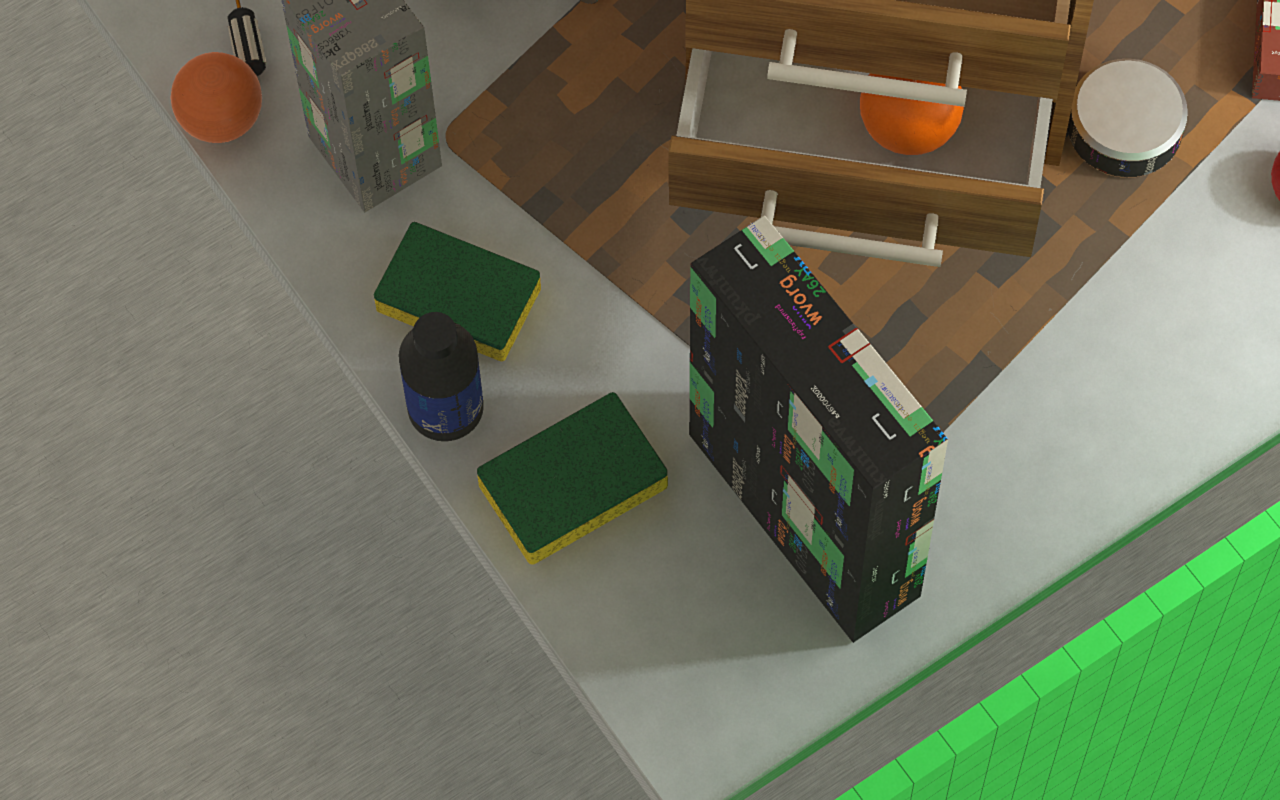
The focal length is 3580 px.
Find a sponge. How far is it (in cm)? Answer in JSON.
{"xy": [572, 478], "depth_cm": 251.2}
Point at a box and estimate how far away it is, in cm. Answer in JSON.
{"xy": [365, 92], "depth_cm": 248.4}
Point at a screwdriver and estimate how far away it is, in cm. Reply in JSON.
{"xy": [246, 38], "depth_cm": 266.8}
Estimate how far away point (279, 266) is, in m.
2.614
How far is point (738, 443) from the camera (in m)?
2.450
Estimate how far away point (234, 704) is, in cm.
340.0
